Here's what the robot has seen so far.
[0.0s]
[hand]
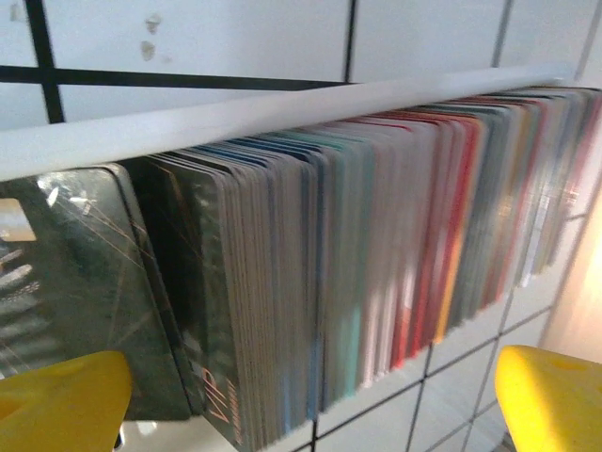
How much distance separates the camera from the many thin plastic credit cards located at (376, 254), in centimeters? 10.5
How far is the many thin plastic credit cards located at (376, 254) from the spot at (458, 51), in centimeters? 12.8
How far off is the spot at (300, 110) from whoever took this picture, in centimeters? 9.6
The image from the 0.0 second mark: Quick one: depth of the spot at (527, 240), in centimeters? 15.7
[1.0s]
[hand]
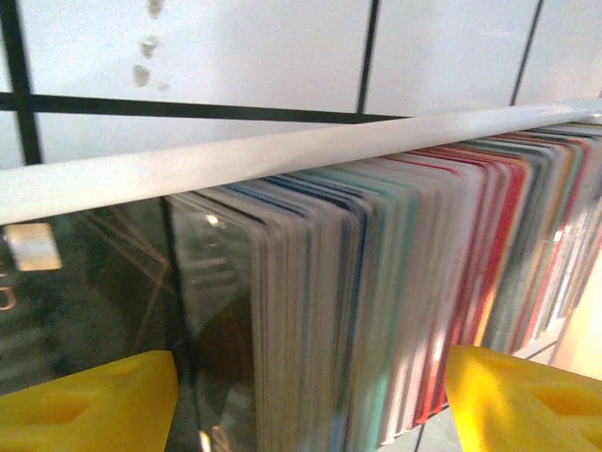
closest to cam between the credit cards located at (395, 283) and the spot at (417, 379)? credit cards located at (395, 283)
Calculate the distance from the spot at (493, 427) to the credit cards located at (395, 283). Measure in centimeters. 3.4
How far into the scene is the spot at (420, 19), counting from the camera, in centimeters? 13.5
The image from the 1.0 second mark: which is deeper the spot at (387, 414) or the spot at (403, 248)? spot at (387, 414)
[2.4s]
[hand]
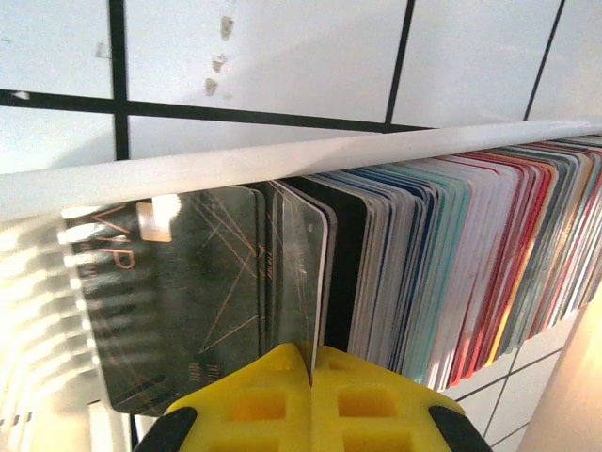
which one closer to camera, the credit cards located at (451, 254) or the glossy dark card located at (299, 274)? glossy dark card
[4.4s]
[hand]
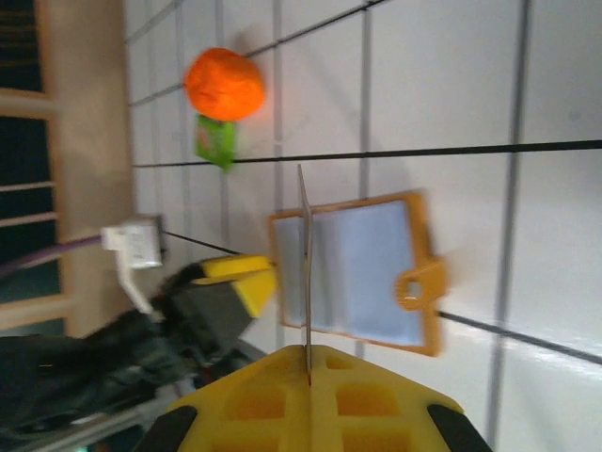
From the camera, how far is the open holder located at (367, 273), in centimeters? 26.3
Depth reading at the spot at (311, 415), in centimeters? 6.0
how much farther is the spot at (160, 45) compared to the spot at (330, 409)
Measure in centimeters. 44.7
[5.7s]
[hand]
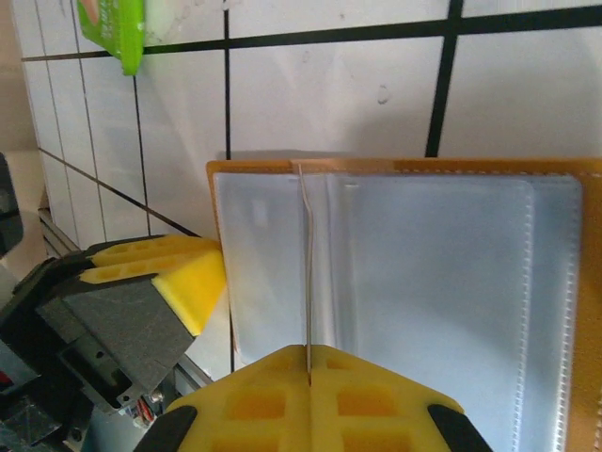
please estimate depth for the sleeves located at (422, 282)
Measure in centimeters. 10.8
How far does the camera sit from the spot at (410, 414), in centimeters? 6.0
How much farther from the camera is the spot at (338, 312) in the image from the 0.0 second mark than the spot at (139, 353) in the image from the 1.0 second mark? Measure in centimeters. 2.0
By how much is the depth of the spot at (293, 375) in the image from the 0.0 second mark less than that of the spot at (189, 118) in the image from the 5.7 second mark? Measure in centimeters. 8.9
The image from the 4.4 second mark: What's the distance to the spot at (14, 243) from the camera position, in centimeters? 61.1
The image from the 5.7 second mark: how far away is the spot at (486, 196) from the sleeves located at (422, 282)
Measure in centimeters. 3.1
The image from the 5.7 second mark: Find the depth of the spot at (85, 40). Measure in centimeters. 27.2
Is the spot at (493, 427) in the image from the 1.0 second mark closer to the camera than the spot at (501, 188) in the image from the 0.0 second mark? Yes.
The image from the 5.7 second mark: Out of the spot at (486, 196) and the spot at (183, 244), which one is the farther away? spot at (183, 244)
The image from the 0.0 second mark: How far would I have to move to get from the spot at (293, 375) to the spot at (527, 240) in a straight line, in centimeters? 11.8
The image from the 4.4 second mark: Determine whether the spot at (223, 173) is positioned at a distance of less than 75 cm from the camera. Yes.
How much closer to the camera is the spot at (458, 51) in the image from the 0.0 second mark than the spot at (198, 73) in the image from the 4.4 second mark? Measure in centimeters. 15.2
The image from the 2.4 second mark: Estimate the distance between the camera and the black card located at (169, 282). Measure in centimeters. 10.8
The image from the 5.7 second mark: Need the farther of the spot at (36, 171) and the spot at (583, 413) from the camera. spot at (36, 171)
